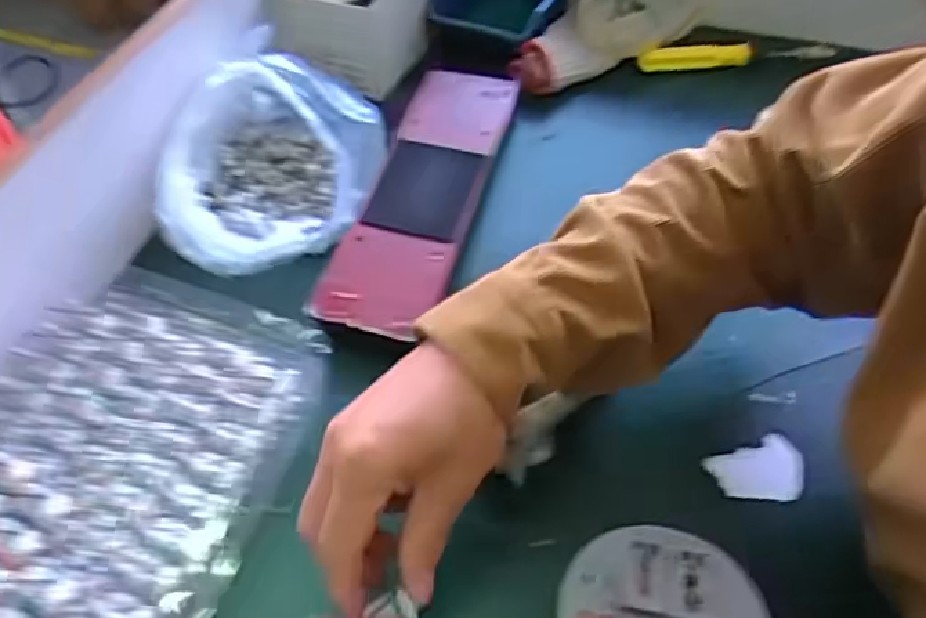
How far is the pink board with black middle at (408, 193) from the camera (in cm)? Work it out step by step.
Endpoints: (487, 75), (359, 330)
True span: about 22.6 cm
Span in the image = sqrt((487 - 359)^2 + (330 - 75)^2) = 285 px
Focal length: about 770 px
Distance from the camera = focal length * true span / span in the image = 770 * 22.6 / 285 = 61.1 cm
